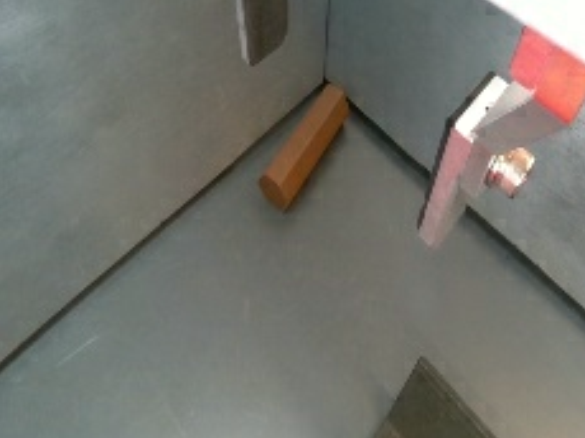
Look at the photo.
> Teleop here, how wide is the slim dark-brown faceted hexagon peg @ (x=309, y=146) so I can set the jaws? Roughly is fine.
3 centimetres
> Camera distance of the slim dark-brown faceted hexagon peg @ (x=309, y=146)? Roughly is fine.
34 centimetres
